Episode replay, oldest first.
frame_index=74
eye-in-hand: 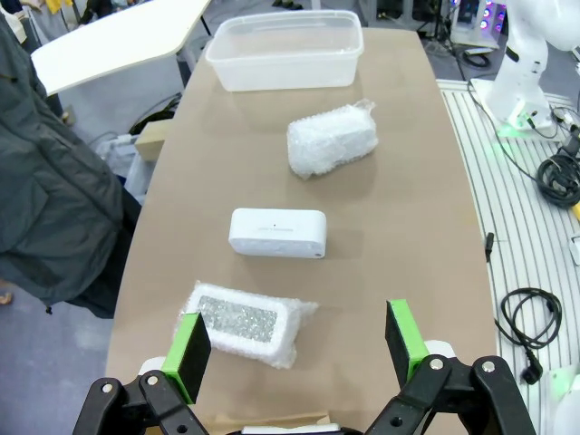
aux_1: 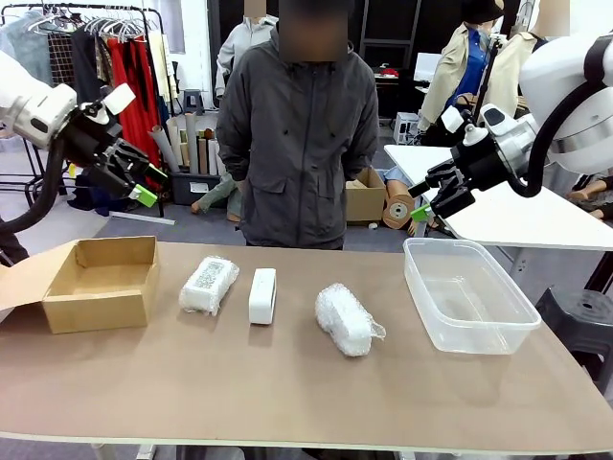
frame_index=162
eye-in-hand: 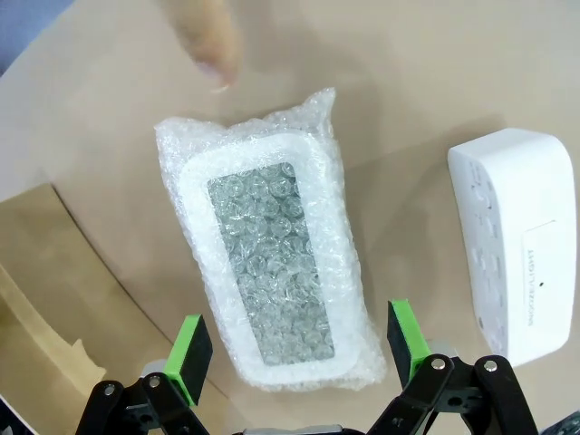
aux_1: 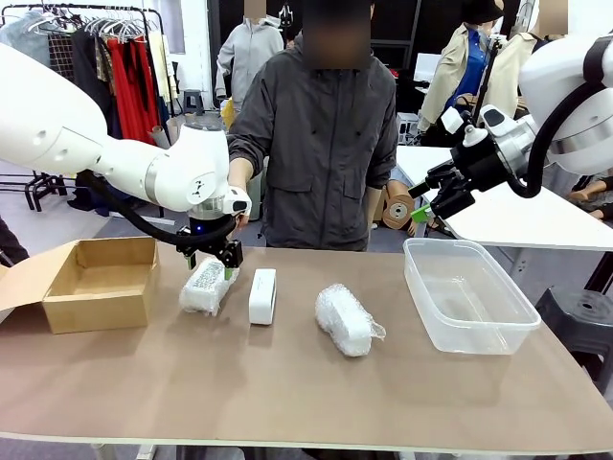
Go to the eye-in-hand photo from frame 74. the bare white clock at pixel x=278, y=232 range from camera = 44.1 centimetres
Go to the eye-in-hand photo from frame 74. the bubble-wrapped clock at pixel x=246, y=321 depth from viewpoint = 40.2 centimetres
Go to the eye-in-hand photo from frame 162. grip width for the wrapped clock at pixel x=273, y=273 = 7.4 centimetres
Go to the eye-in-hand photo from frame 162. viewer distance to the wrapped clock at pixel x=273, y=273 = 15.6 centimetres
